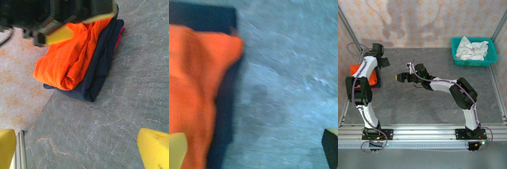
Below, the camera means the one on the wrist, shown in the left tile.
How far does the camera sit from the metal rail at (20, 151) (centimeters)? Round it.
48 cm, roughly.
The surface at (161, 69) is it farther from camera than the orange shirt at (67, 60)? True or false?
False
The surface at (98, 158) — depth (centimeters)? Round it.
Approximately 25 cm.
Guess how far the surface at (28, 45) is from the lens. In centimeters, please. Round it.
The camera is 46 cm from the surface at (28, 45).
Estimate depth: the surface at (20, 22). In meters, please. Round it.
Estimated at 0.15 m.
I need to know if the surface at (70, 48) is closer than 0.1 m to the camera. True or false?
False
